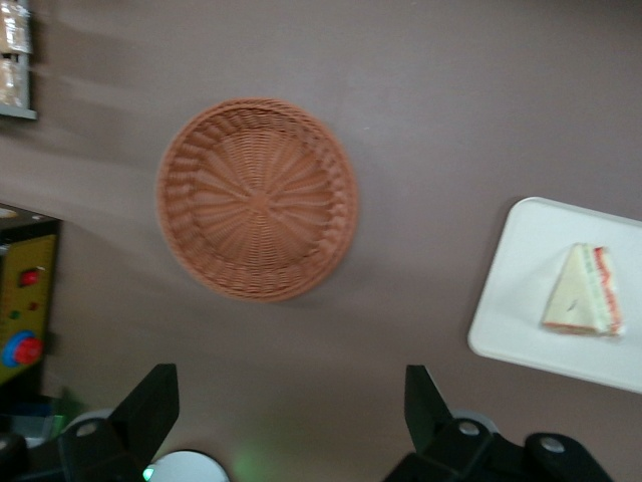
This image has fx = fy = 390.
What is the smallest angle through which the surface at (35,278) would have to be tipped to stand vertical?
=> About 2°
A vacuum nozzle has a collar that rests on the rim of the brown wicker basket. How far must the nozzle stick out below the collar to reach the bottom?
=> About 0.04 meters
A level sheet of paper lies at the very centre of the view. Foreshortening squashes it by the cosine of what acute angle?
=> About 11°
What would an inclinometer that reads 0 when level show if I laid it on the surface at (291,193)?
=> About 3°
